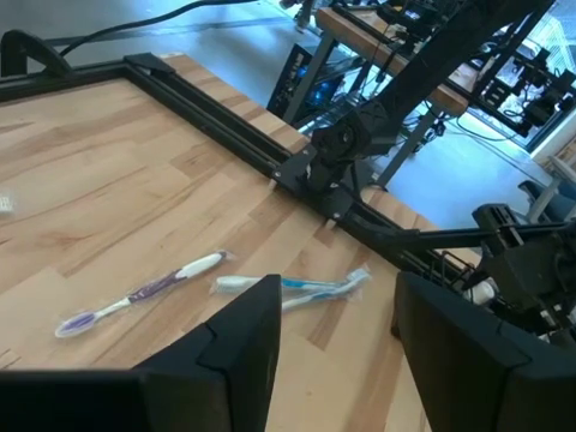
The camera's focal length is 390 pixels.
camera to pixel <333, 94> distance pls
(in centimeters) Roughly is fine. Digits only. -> 267
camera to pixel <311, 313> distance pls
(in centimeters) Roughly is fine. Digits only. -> 45
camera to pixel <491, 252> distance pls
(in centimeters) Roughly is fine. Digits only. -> 42
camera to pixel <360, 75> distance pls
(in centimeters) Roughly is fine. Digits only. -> 284
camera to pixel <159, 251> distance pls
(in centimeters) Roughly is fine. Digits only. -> 43
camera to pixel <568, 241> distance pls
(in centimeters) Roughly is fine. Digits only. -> 36
